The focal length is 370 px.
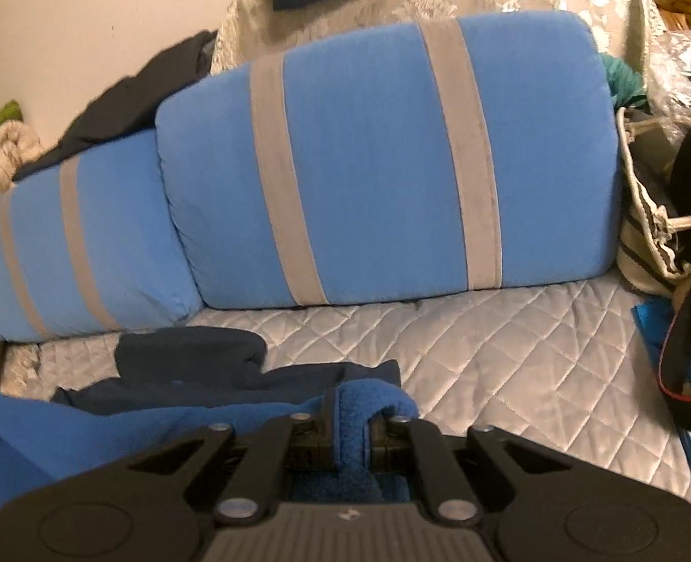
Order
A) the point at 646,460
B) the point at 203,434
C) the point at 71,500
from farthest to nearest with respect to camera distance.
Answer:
the point at 646,460, the point at 203,434, the point at 71,500

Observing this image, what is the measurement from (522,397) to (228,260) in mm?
377

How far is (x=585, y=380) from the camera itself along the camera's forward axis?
30.1 centimetres

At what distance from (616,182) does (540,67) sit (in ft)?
0.50

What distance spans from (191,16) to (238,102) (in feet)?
1.36

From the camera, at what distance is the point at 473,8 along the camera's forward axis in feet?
1.24

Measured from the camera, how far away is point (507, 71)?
32.0cm

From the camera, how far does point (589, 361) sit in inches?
12.45

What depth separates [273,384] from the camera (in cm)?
37.4

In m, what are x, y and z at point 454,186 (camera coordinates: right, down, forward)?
(0.113, -0.099, 0.372)

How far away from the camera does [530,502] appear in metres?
0.05

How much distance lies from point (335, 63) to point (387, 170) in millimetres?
136

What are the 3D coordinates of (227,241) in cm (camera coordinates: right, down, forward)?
(-14.8, -5.1, 45.7)

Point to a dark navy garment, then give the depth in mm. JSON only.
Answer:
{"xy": [188, 355], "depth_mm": 406}

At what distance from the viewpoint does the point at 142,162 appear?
0.47 m

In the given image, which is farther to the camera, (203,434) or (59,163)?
(59,163)

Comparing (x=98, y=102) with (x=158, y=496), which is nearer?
(x=158, y=496)

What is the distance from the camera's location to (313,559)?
42mm

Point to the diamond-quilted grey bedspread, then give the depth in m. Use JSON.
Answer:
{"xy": [500, 342], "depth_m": 0.353}
